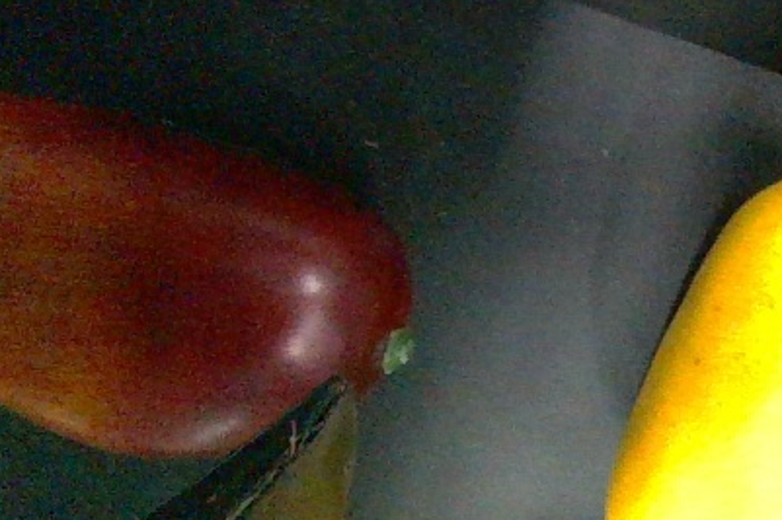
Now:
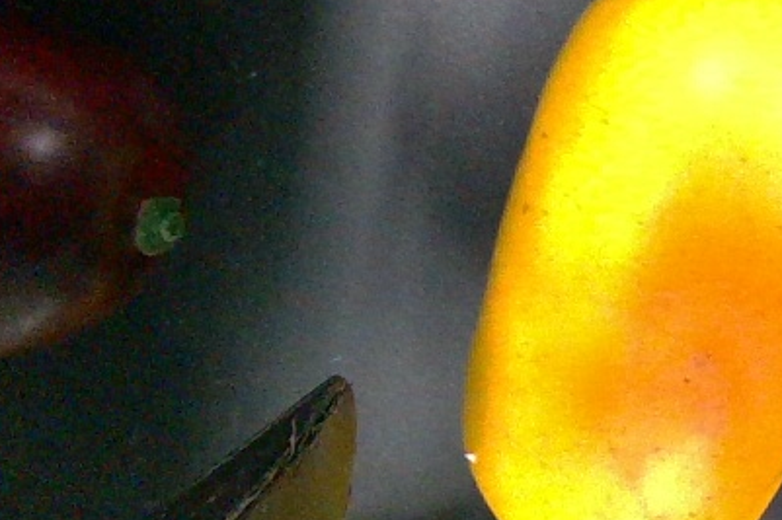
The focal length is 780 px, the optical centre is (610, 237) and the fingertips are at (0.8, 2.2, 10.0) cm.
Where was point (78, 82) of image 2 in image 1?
[339, 233]
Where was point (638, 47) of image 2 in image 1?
out of view
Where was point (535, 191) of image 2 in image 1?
[704, 349]
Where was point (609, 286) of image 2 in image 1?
[752, 427]
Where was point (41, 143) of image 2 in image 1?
[311, 282]
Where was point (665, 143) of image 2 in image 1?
out of view
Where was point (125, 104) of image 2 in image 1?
[368, 247]
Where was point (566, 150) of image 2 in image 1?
[732, 322]
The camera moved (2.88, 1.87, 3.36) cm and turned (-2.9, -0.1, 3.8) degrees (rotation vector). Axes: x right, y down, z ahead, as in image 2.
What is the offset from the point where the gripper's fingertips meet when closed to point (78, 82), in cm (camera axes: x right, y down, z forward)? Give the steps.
Same point in image 1: (339, 233)
Lens distortion: small
Without the rotation = (339, 233) rotated by (2.9, 0.1, -3.8) degrees = (339, 211)
Parallax in x = 339 - 78 = 261 px
Pixels from centre = 339 - 610 = -271 px
Depth = (focal length * move right - pixels from centre * move ahead) / parallax = (780 * 2.88 - (-271) * 3.36) / 261 = (2246.4 - (-910.56)) / 261 = 3156.96 / 261 = 12.1 cm
Right of the camera = (x - centre x) * depth / focal length = (78 - 610) * 12.1 / 780 = -8.3 cm
Down from the camera = (y - centre y) * depth / focal length = (82 - 237) * 12.1 / 780 = -2.4 cm
From the fingertips = (right, down, depth) - fingertips = (-8.3, -2.4, 12.1) - (0.8, 2.2, 10.0) = (-9.1, -4.6, 2.1) cm
Between the fingers? no
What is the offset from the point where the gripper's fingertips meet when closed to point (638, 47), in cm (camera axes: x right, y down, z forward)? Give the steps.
Same point in image 1: out of view, so can't triangulate
Depth by eye ≈ 10.5 cm
Right of the camera = (x - centre x) * depth / focal length = (638 - 610) * 10.5 / 780 = 0.4 cm
Down from the camera = (y - centre y) * depth / focal length = (47 - 237) * 10.5 / 780 = -2.6 cm
From the fingertips = (right, down, depth) - fingertips = (0.4, -2.6, 10.5) - (0.8, 2.2, 10.0) = (-0.4, -4.8, 0.5) cm
Between the fingers? no
